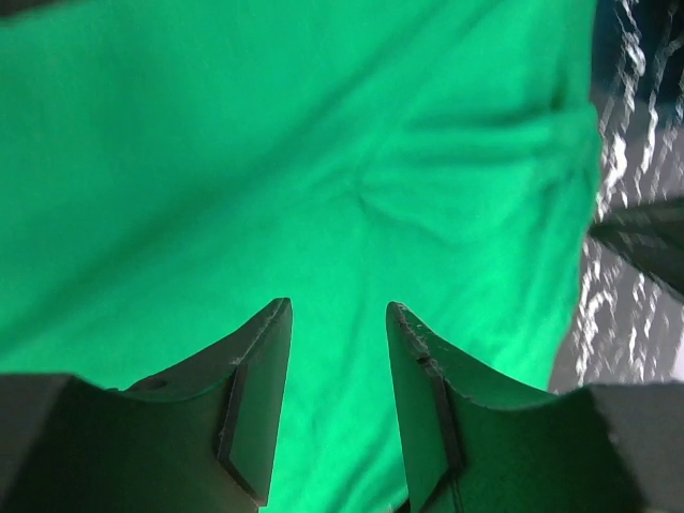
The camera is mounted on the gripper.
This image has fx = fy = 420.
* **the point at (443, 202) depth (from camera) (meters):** 0.26
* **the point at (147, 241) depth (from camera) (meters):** 0.17
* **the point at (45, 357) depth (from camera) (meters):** 0.16
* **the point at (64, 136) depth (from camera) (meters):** 0.14
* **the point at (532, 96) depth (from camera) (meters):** 0.27
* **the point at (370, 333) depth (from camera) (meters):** 0.25
